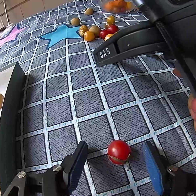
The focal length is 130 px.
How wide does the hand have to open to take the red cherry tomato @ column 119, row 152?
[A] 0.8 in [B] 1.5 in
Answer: [A]
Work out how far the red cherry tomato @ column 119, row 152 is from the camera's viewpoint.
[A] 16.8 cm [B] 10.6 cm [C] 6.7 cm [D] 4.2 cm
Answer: [B]
